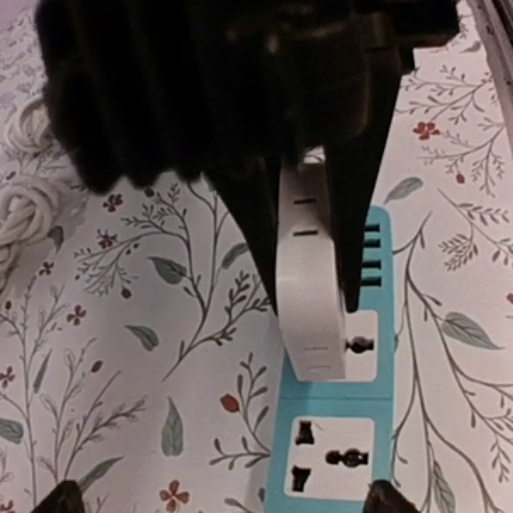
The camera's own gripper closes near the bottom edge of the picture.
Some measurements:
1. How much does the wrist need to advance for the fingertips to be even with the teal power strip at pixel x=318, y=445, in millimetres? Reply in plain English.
The axial distance from the jaws to the teal power strip at pixel x=318, y=445 is 71mm.
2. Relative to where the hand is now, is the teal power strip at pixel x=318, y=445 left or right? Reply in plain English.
Horizontally, the teal power strip at pixel x=318, y=445 is offset from the gripper to the right.
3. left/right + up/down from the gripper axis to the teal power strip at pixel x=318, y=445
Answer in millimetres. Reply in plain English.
To center the teal power strip at pixel x=318, y=445 on the tool axis, the gripper moves 38mm right and 55mm down.
